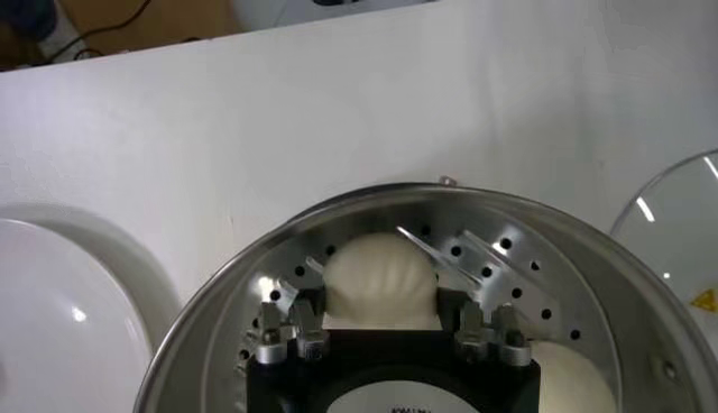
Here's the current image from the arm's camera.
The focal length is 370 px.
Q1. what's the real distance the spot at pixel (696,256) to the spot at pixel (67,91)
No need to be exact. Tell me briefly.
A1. I'd say 0.68 m.

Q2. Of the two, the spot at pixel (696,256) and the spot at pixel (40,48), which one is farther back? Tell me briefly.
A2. The spot at pixel (40,48) is the more distant one.

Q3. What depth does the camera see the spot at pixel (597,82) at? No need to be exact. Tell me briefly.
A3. Somewhere near 0.37 m.

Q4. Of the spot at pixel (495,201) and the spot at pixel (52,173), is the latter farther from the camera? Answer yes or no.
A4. Yes.

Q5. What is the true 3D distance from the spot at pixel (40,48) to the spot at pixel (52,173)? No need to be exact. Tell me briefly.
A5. Roughly 0.88 m in a straight line.

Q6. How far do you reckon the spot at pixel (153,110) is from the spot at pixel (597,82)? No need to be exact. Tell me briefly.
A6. Around 0.46 m, point to point.

